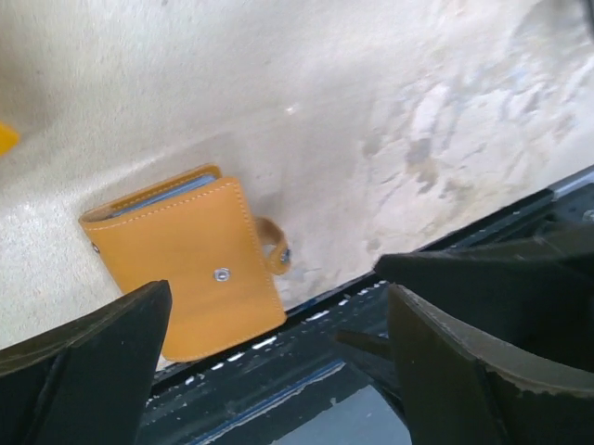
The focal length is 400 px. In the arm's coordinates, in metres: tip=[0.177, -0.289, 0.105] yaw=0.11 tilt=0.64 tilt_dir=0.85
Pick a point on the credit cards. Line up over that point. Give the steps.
Credit cards: at (164, 196)
Going straight down, the gripper lands at: (217, 226)
Gap right in the picture ≈ -0.020 m
Gap up in the picture ≈ 0.012 m
Picture right, in the arm's axes = (cos(yaw), sin(yaw)) = (cos(0.11), sin(0.11)) = (0.994, 0.110)
Picture up, in the arm's axes = (-sin(yaw), cos(yaw)) = (-0.110, 0.994)
Move = gap right * picture right + gap up * picture up = -0.020 * (0.994, 0.110) + 0.012 * (-0.110, 0.994) = (-0.021, 0.010) m
New position = tip + move = (0.177, -0.289) + (-0.021, 0.010) = (0.156, -0.279) m
Length of the move = sqrt((-0.021)^2 + 0.010^2) = 0.023 m
Already lined up (within 0.02 m)? 0.023 >= 0.02, so no
